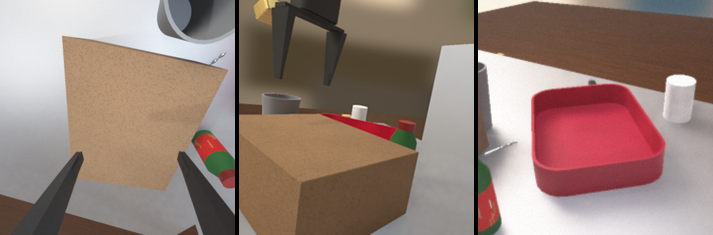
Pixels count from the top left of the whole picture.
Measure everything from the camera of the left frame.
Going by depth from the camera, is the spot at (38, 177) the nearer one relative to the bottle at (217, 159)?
Nope
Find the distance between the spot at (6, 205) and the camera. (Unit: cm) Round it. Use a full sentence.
The spot at (6, 205) lies at roughly 208 centimetres from the camera.
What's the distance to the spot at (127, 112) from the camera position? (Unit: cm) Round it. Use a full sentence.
The z-distance from the camera to the spot at (127, 112) is 17 centimetres.
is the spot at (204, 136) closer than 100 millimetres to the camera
Nope
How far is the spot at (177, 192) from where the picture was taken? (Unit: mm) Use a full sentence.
Seen from the camera, the spot at (177, 192) lies at a depth of 380 millimetres.
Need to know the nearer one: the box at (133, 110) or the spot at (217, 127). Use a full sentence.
Between the box at (133, 110) and the spot at (217, 127), the one more in the foreground is the box at (133, 110).
